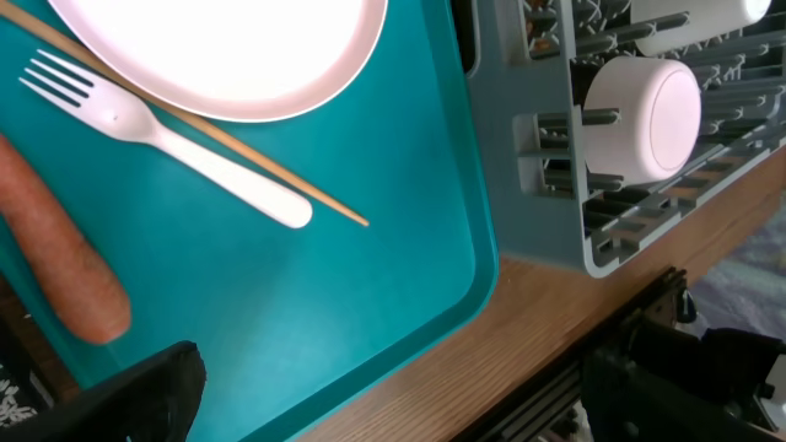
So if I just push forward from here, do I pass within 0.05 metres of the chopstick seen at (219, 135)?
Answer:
no
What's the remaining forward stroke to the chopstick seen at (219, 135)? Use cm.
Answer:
16.3
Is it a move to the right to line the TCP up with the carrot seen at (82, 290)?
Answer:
no
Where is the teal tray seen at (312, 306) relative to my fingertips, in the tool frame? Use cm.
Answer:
left: 5.9, then down: 11.1, then forward: 16.3
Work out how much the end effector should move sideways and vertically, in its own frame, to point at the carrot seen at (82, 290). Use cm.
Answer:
left: 15.5, then down: 4.5
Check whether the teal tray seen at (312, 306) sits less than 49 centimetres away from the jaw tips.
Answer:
yes
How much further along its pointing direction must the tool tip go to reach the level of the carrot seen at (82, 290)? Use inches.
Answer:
3.6
